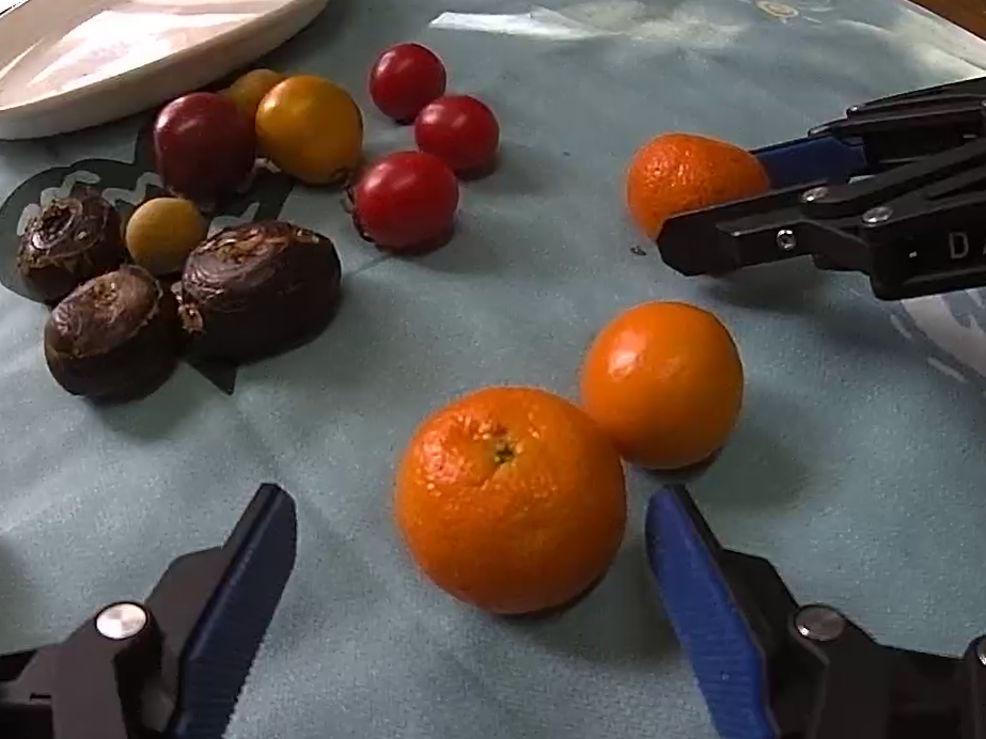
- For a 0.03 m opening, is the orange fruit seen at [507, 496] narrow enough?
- No
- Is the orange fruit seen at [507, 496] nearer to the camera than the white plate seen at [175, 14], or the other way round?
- The orange fruit
